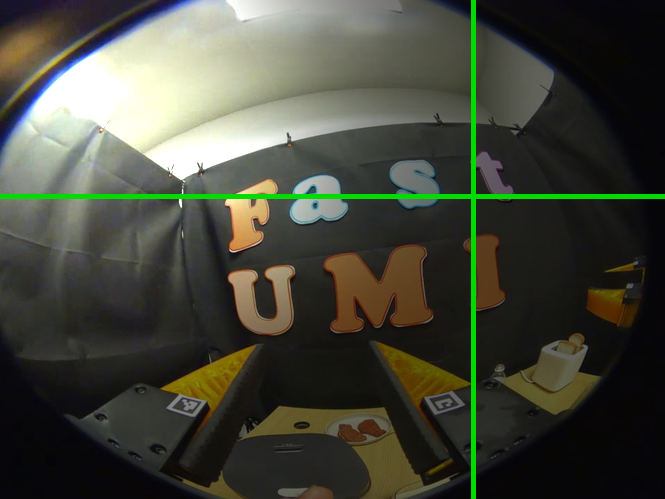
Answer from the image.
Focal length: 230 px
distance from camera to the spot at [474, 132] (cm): 78.2
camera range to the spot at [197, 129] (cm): 163.8
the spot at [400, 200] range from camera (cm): 77.5
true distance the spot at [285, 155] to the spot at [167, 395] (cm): 113.6
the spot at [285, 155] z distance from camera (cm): 100.1
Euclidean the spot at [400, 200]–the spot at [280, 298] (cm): 61.7
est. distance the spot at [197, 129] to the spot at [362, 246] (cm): 219.4
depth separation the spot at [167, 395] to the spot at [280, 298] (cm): 75.5
